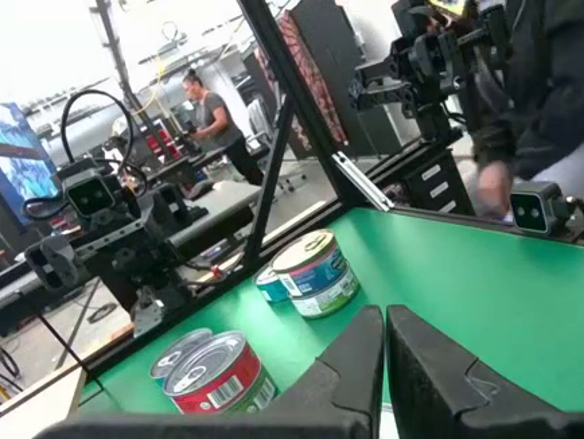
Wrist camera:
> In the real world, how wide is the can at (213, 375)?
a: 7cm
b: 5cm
a
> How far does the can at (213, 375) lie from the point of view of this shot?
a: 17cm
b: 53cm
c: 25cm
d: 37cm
d
